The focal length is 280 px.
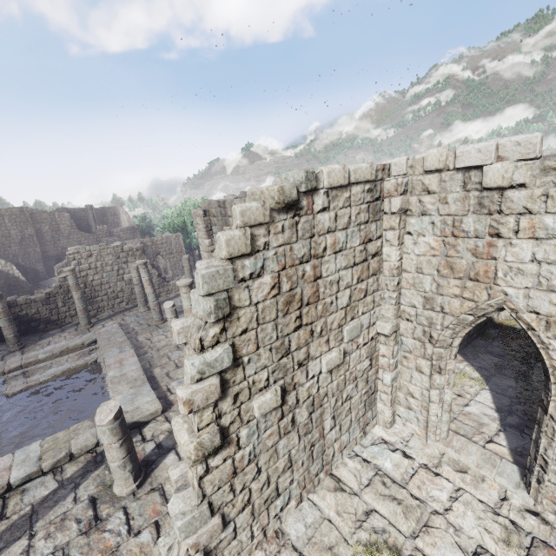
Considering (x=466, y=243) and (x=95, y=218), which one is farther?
(x=95, y=218)

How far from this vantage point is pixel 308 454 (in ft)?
20.0

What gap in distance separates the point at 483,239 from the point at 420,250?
116cm

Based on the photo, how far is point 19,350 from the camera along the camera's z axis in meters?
15.8

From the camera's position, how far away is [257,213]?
14.2 ft

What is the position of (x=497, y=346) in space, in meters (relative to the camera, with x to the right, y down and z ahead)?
(8.73, 2.71, 11.06)

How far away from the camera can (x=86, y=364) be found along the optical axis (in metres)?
13.8

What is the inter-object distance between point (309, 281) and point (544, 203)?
12.7ft

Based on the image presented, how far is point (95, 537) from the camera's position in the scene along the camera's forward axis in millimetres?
5941

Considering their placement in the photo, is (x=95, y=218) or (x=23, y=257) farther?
(x=95, y=218)

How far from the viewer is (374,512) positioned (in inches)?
228

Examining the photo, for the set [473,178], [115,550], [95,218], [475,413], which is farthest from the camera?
[95,218]

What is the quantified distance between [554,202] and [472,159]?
140 cm

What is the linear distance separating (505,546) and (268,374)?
526 cm

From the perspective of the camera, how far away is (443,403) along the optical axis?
6.66 metres

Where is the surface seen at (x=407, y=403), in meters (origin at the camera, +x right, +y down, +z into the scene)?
(3.39, 3.29, 7.30)

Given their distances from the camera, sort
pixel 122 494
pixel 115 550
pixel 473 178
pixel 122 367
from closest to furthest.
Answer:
pixel 473 178, pixel 115 550, pixel 122 494, pixel 122 367

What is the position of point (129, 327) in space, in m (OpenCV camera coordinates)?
(-9.15, 3.02, 17.08)

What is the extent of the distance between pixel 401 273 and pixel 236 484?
545cm

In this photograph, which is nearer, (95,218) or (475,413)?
(475,413)

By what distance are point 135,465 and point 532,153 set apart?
34.5ft

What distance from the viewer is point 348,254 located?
576 cm

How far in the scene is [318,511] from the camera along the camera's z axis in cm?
593
